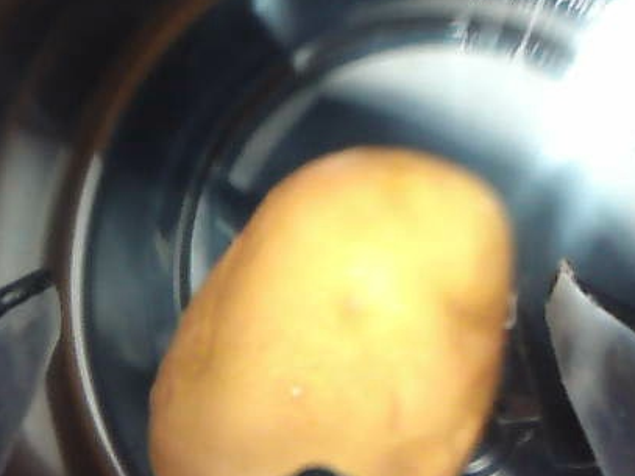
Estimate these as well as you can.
The off-center distance of the potato from the gripper centerline is 0.6 cm to the right.
The distance between the lens and the potato is 11.5 cm.
